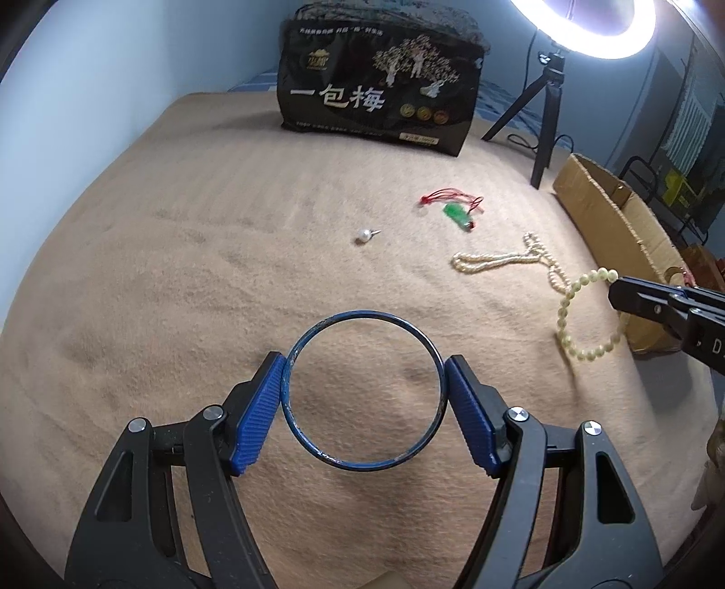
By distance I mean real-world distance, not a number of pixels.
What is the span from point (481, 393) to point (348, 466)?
5.9cm

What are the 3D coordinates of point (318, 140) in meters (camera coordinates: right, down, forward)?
(-0.052, -0.167, 0.287)

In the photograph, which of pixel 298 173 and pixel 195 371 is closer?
pixel 195 371

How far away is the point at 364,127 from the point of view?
0.958ft

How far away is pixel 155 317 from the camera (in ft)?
0.448

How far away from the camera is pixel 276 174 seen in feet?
0.770

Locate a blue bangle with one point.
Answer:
[362, 313]

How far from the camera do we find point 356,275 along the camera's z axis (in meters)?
0.174

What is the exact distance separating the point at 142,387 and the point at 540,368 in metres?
0.237

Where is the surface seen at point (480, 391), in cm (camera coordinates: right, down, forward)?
(4.0, 3.7, 8.6)

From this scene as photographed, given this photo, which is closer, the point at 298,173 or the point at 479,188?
the point at 298,173

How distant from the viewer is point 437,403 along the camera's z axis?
13.1cm

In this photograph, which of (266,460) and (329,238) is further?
(329,238)

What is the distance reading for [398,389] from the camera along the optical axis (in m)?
0.134

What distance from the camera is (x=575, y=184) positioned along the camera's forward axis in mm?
243

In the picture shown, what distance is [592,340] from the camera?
0.531ft

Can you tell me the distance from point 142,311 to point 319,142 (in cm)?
24.7

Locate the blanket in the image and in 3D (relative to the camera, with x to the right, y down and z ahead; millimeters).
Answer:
(181, 271), at (-123, -9, 159)

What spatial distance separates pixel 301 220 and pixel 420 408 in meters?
0.150
